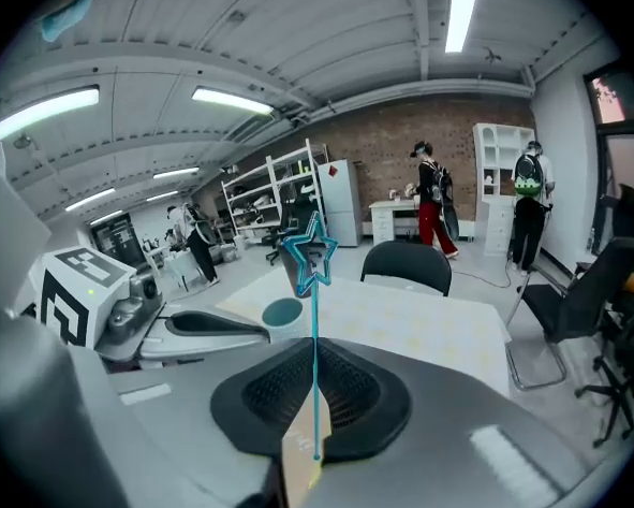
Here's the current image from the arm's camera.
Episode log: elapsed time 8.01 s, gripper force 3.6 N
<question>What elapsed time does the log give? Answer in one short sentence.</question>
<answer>The elapsed time is 8.01 s.</answer>
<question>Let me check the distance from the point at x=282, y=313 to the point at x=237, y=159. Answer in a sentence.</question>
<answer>The distance separating the point at x=282, y=313 and the point at x=237, y=159 is roughly 518 cm.</answer>
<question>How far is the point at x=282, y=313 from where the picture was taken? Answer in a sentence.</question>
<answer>The point at x=282, y=313 has a depth from the camera of 30 cm.</answer>
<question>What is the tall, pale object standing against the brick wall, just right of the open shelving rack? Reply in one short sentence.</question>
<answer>It is a refrigerator.</answer>
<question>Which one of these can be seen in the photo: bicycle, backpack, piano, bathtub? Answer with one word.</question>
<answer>Backpack</answer>
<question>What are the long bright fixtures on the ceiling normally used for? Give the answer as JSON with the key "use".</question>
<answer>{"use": "lighting the room"}</answer>
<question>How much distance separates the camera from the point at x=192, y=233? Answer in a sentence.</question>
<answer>The distance from the camera to the point at x=192, y=233 is 236 cm.</answer>
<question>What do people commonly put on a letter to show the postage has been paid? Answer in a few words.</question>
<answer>A postage stamp</answer>
